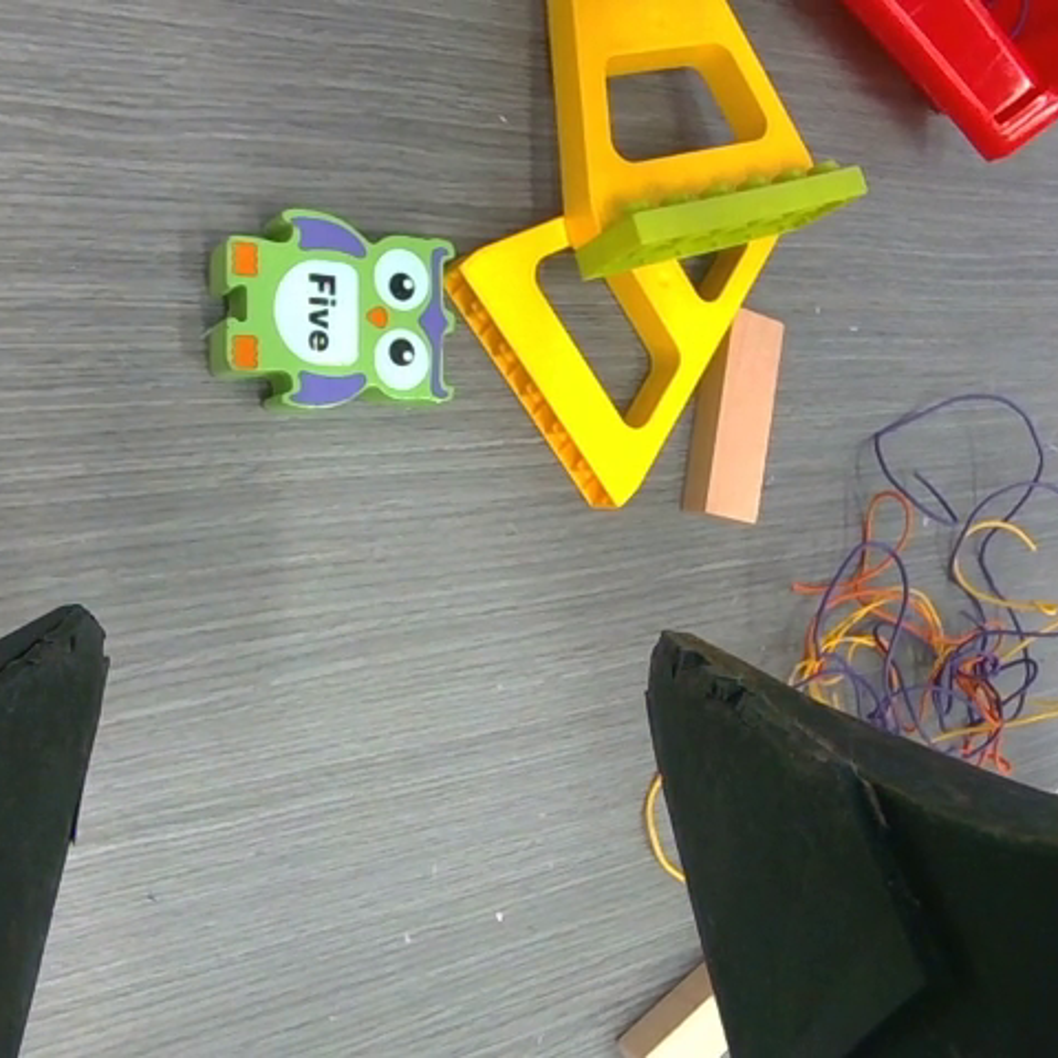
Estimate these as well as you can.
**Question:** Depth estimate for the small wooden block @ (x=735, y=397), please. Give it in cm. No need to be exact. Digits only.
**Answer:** 34

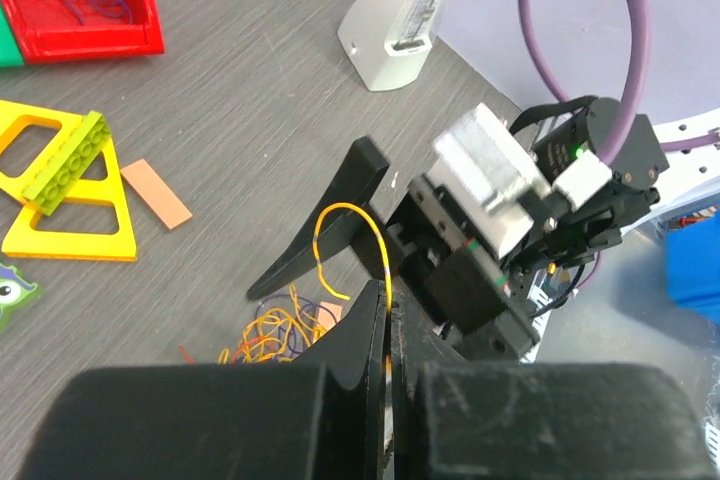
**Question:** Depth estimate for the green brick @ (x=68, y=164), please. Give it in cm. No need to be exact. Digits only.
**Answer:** 37

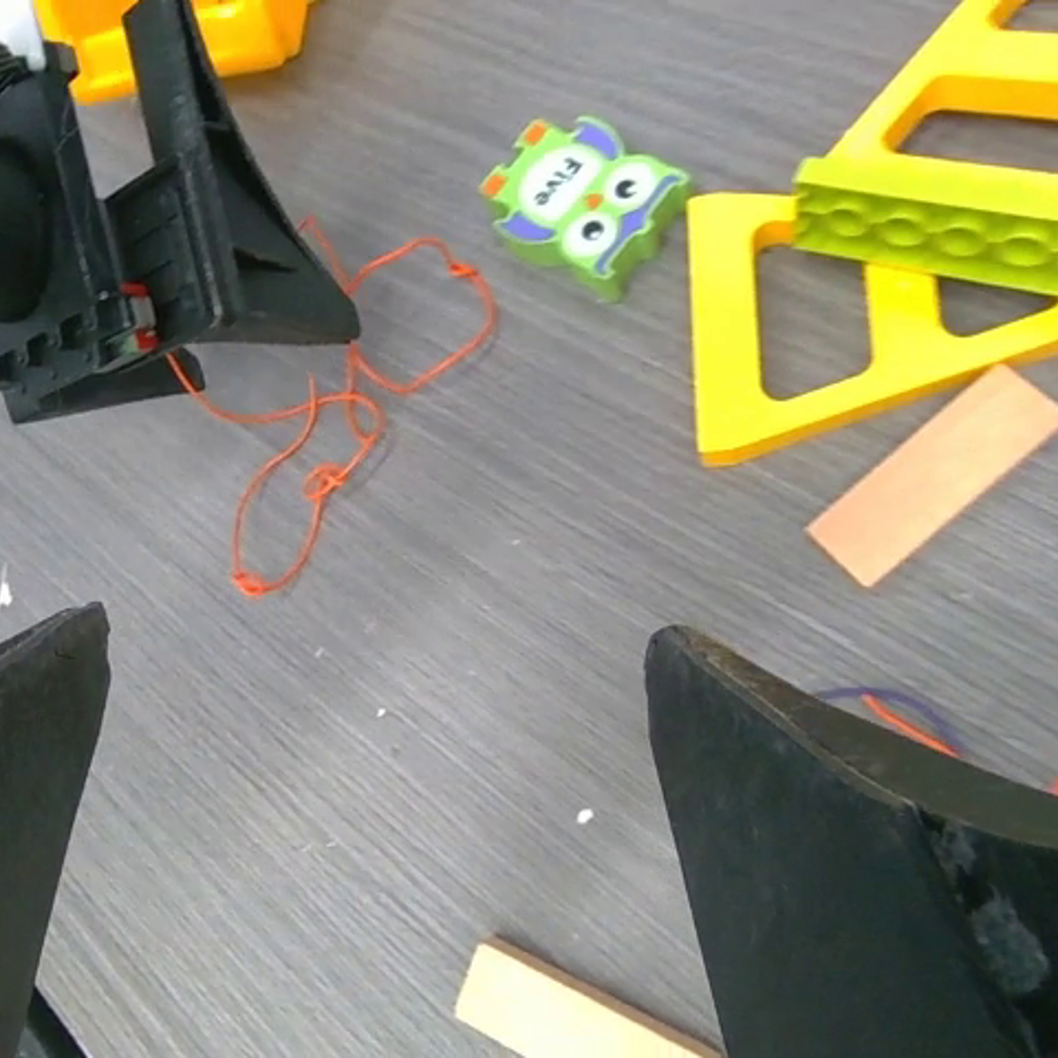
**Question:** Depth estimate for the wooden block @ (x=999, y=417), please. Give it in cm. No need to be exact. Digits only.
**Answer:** 28

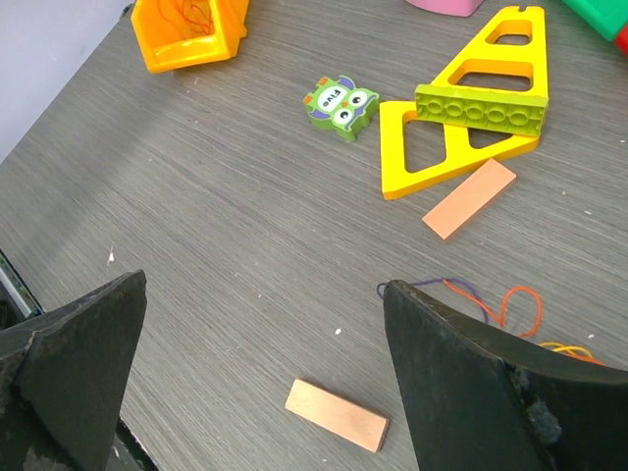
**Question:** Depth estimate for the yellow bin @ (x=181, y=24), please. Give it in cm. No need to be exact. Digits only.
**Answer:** 56

